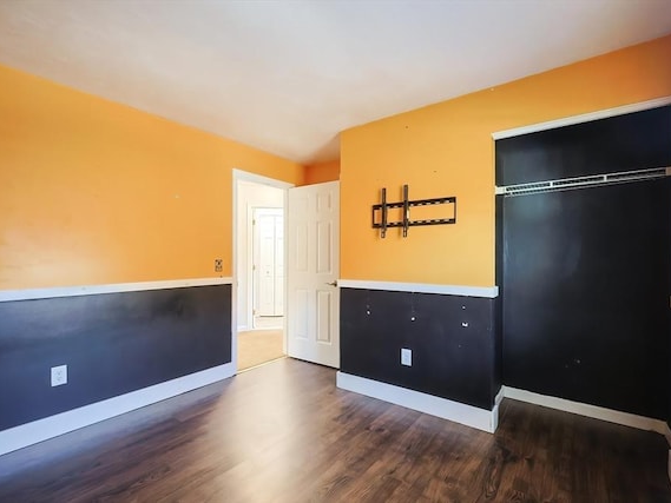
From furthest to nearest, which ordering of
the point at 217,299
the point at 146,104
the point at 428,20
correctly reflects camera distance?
the point at 217,299
the point at 146,104
the point at 428,20

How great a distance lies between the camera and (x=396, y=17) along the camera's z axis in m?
1.58

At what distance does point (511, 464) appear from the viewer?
186 cm

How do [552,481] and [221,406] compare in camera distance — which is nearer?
[552,481]

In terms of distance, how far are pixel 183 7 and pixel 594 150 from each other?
112 inches

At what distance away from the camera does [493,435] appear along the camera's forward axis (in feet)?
7.17

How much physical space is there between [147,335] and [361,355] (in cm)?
184

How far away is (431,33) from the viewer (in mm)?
1706

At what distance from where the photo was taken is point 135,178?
2608 millimetres

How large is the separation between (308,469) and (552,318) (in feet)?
7.14

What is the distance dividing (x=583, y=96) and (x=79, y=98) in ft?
11.1

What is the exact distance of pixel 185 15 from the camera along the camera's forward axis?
156cm

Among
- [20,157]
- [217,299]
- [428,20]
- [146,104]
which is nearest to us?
[428,20]

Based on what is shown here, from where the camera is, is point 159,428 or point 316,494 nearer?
point 316,494

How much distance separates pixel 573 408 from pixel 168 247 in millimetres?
3569

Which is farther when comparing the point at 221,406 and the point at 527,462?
the point at 221,406

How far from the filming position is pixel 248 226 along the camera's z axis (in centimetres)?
569

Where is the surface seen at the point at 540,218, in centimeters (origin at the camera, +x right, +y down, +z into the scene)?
(169, -27, 263)

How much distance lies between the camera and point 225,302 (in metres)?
3.27

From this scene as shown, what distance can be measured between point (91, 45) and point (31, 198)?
107cm

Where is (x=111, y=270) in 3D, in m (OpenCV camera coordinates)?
(-1.73, 0.15, 2.47)

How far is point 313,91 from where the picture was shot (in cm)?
230

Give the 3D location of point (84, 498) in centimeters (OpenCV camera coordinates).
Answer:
(-125, 123, 159)
